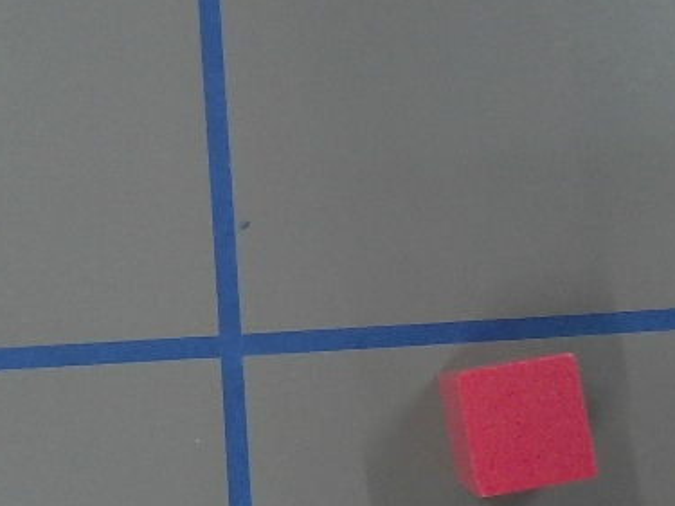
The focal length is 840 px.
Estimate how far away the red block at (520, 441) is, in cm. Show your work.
Physical size ~ 4.9 cm
Edge pixels: (506, 361), (530, 491)
Apparent size = sqrt((530 - 506)**2 + (491 - 361)**2) = 132 px
Distance from the camera = focal length * physical size / apparent size = 840 * 4.9 / 132 = 31.2 cm
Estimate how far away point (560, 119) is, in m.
0.37
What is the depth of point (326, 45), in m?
0.37
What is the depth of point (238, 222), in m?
0.36
